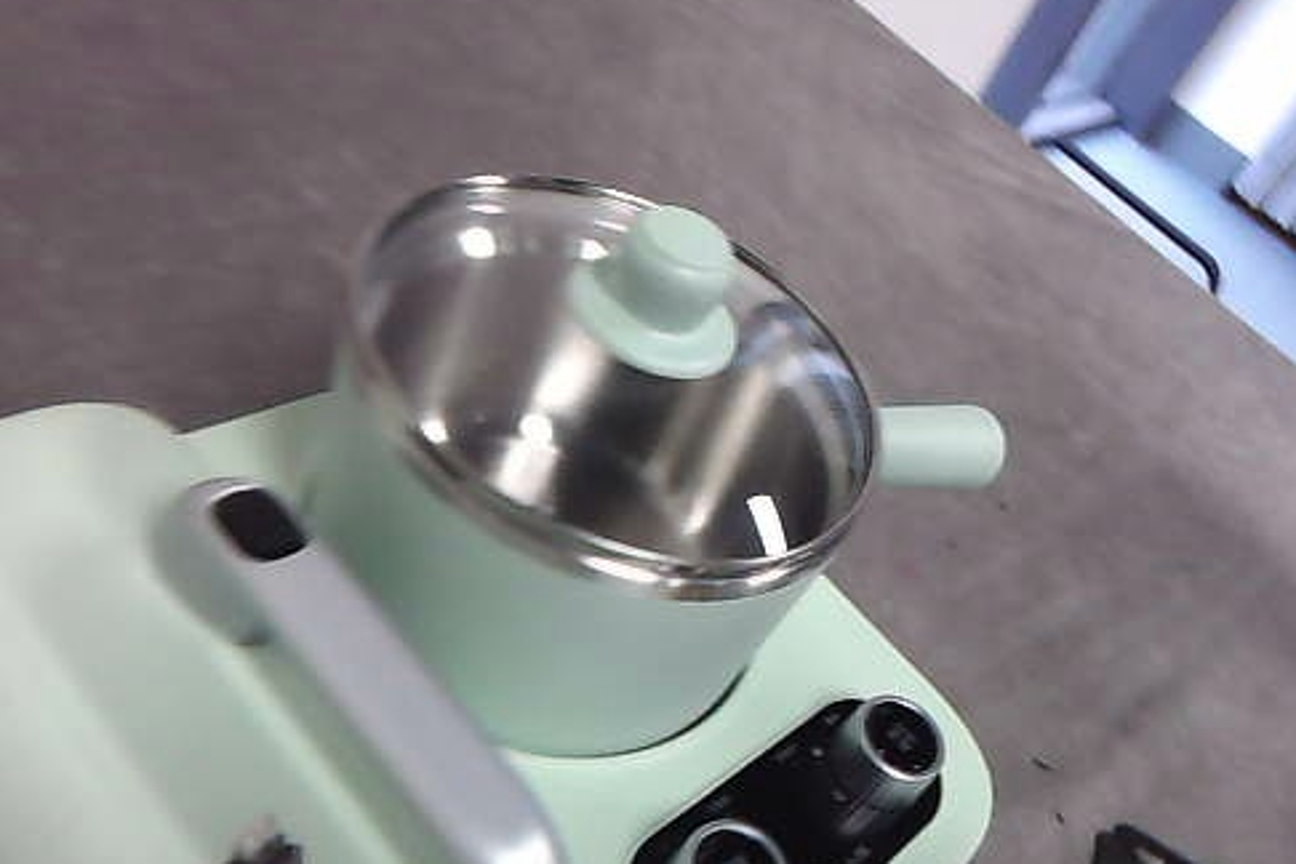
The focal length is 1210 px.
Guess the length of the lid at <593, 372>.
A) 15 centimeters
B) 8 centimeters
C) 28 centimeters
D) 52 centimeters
A

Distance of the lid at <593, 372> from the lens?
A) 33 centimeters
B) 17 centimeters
A

